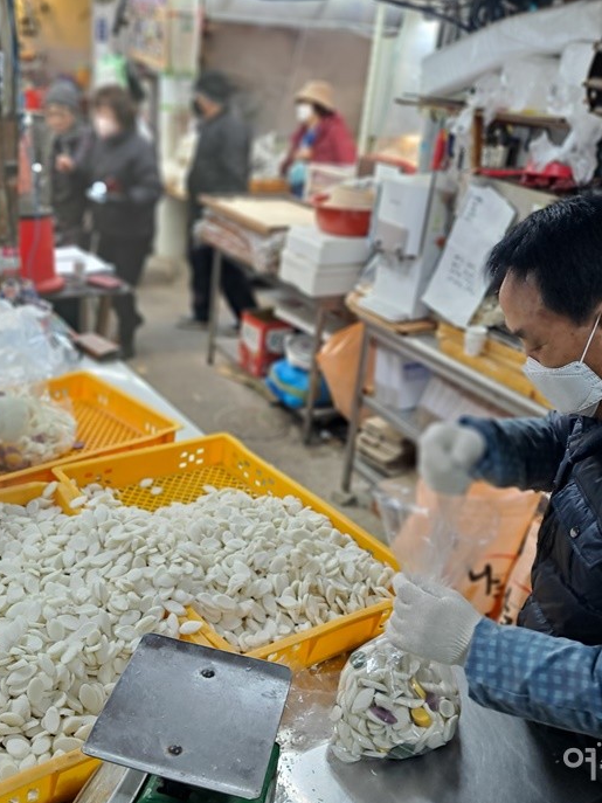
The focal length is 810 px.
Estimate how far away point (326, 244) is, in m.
3.79
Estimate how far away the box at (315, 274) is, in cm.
389.2
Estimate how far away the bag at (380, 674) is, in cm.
107.0
